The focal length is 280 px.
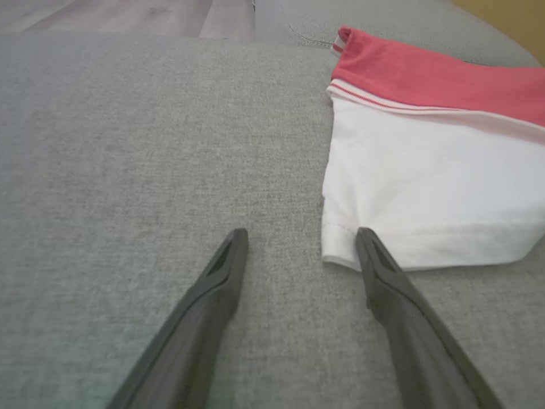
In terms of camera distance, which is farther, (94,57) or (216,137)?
(94,57)

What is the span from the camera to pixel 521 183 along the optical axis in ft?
0.356

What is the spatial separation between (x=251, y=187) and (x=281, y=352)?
66 mm

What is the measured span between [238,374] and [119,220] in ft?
0.227

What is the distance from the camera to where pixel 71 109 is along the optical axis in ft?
0.509

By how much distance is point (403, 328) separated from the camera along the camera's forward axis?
64 mm

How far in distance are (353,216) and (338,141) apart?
0.160 ft

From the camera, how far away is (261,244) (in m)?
0.101

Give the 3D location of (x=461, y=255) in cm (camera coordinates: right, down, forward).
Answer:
(7.1, 1.9, 9.5)

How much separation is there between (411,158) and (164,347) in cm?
12.5

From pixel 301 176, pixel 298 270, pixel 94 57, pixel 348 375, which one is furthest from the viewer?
pixel 94 57

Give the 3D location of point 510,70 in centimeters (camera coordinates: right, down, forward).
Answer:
(16.9, -9.7, 17.8)

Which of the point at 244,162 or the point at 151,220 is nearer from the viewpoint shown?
the point at 151,220

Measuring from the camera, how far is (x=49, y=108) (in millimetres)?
156

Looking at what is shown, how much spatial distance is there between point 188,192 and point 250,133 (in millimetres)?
49

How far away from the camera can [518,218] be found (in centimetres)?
9.5

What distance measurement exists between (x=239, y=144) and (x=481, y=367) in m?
0.130

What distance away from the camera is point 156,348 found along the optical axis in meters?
0.063

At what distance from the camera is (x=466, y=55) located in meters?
0.442

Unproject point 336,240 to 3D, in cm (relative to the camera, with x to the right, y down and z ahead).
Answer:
(2.3, 1.3, 9.8)

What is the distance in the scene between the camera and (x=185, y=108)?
16.0 cm

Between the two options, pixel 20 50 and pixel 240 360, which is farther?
pixel 20 50

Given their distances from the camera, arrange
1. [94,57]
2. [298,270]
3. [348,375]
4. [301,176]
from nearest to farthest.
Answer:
[348,375], [298,270], [301,176], [94,57]
